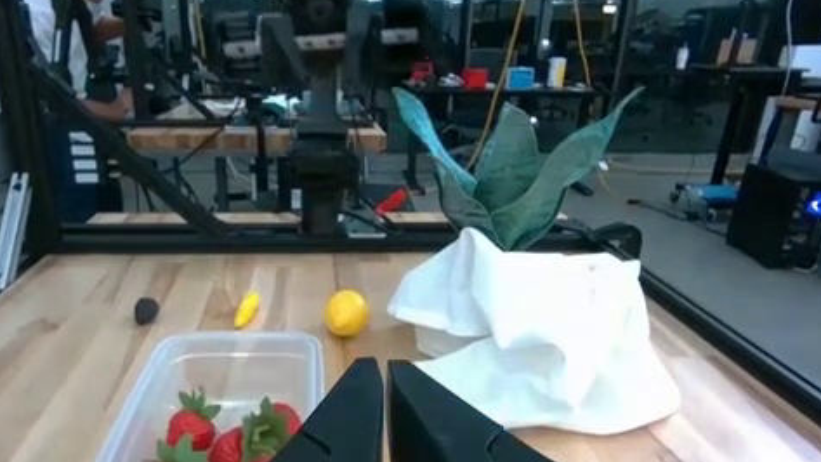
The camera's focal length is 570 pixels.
### To swap the places of the yellow lemon at (348, 308) and the red strawberry at (224, 455), which way in the image must the yellow lemon at (348, 308) move, right or left?
Left.

### Suppose someone exchanges the positions of the red strawberry at (224, 455) and the yellow lemon at (348, 308); where would the yellow lemon at (348, 308) sit relative to the red strawberry at (224, 455) in the photo, left or right?
Left.

### Using a camera frame where z increases straight out from the lens, is the z value of the yellow lemon at (348, 308) larger than that of the red strawberry at (224, 455)?
Yes.

### Does the red strawberry at (224, 455) fail to be nearer the camera than the yellow lemon at (348, 308)?
No.

### If objects in the photo were listed from top to bottom, which of the red strawberry at (224, 455) or the yellow lemon at (348, 308) would come earlier?
The yellow lemon.

